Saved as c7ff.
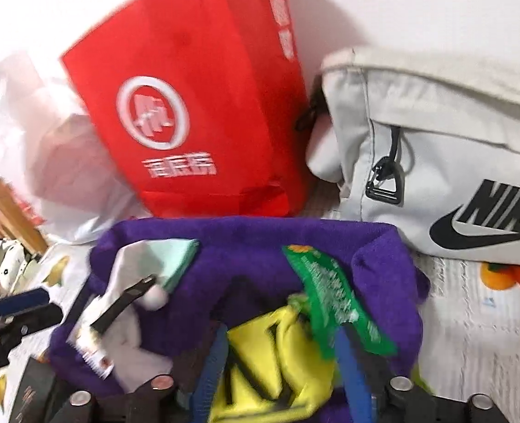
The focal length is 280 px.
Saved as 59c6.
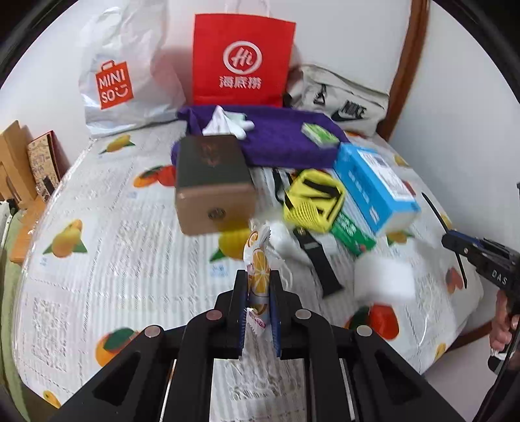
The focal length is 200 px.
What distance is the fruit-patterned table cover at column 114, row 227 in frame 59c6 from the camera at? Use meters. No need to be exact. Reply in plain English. That's 0.20 m.
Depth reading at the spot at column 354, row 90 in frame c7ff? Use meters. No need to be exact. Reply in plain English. Approximately 0.20 m.
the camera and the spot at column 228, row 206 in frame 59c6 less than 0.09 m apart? no
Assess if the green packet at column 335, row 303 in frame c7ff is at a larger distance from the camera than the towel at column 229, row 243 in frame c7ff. no
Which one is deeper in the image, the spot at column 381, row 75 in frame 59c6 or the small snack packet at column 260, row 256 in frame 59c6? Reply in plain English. The spot at column 381, row 75 in frame 59c6, I'd say.
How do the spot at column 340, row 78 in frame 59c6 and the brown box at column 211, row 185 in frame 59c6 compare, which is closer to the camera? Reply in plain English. The nearer one is the brown box at column 211, row 185 in frame 59c6.
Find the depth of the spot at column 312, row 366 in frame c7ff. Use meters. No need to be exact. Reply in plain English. Close to 0.15 m.
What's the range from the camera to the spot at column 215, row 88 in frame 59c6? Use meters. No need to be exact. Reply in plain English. Close to 0.38 m.
